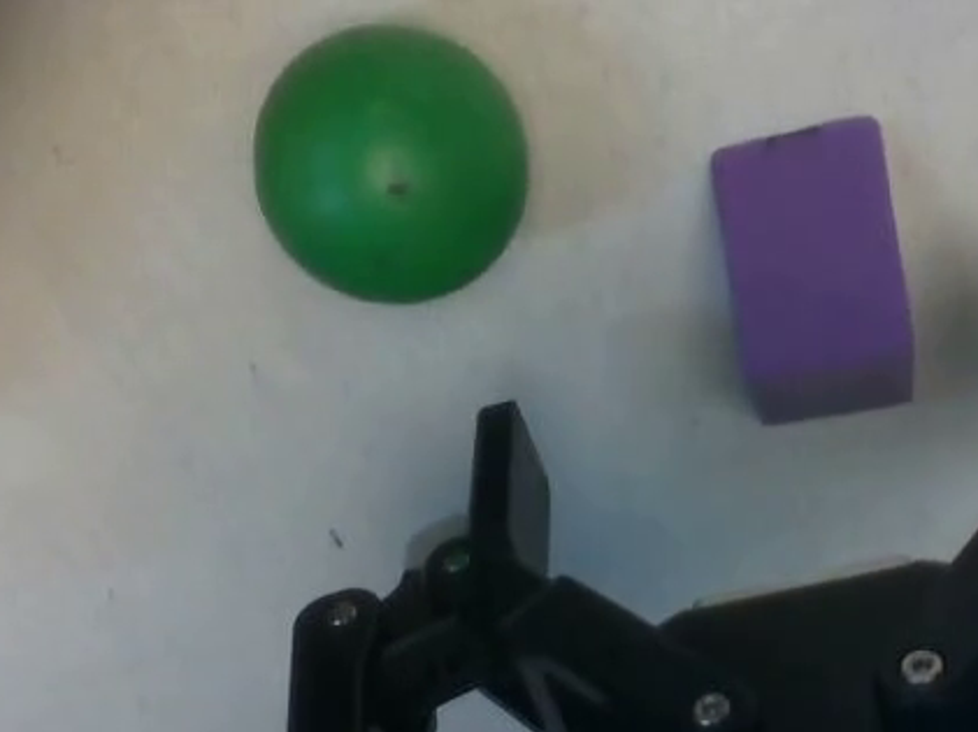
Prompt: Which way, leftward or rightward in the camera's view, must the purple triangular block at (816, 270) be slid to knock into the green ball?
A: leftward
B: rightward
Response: A

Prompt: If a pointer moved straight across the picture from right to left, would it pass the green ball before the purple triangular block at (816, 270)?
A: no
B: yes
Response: A

